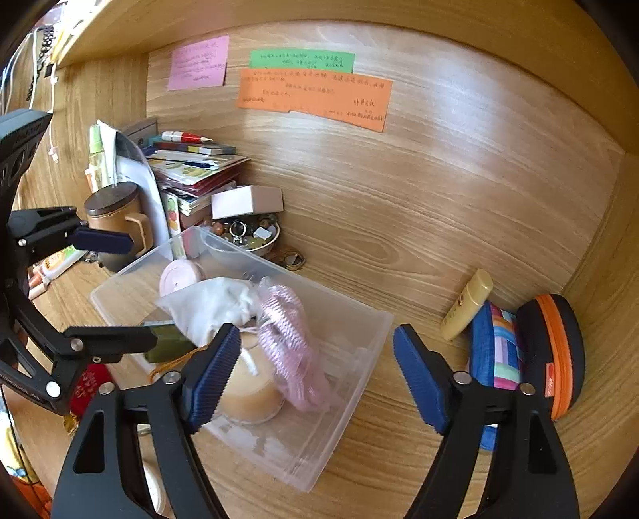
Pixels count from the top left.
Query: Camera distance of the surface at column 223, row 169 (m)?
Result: Approximately 0.283 meters.
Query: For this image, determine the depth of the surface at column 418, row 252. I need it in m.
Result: Approximately 0.298 meters.
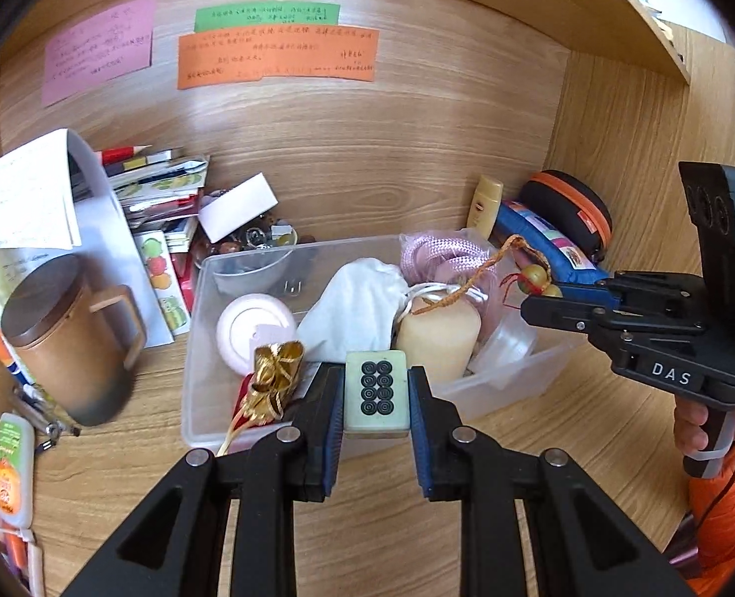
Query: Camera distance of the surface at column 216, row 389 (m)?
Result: Approximately 0.175 meters.
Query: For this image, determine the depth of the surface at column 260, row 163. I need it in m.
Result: Approximately 0.293 meters.
